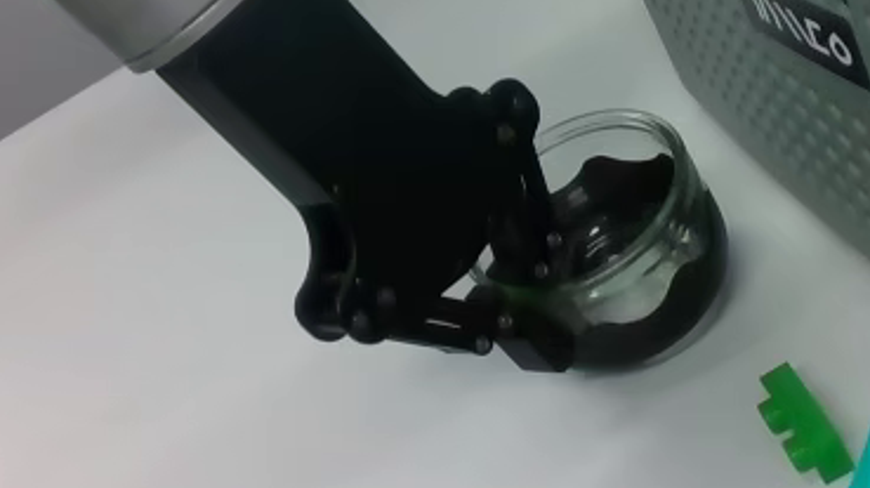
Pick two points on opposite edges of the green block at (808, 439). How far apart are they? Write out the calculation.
Physical size ≈ 3.3 cm
Endpoints: (766, 375), (835, 479)
Size in pixels = √((835 − 766)² + (479 − 375)²) = 125 px
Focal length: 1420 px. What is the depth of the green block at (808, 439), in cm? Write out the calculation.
Distance from the camera = focal length × physical size ÷ size in pixels = 1420 × 3.3 ÷ 125 = 37.5 cm
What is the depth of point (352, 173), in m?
0.345
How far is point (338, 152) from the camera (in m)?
0.341
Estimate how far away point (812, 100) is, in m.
0.382
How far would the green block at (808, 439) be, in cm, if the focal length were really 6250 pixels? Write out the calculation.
Distance from the camera = focal length × physical size ÷ size in pixels = 6250 × 3.3 ÷ 125 = 165.0 cm
